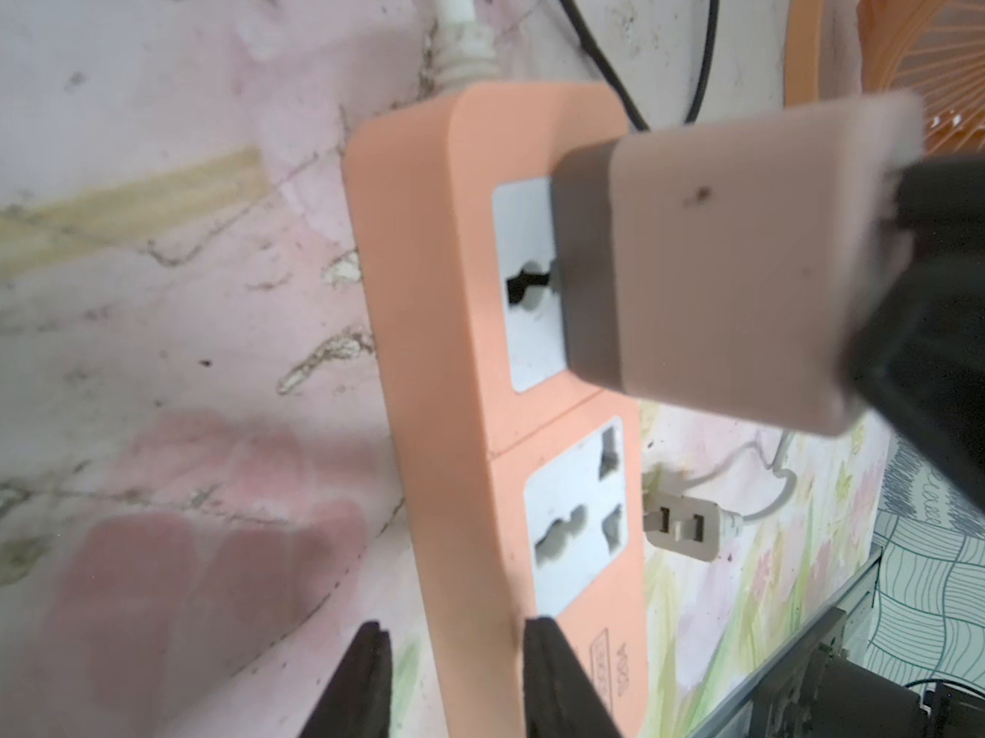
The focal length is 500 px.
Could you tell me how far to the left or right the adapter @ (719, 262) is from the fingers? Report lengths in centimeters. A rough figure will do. Probably 4 cm right.
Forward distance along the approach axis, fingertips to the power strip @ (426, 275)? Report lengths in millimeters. Approx. 20 mm.
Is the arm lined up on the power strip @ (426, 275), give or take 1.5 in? No.
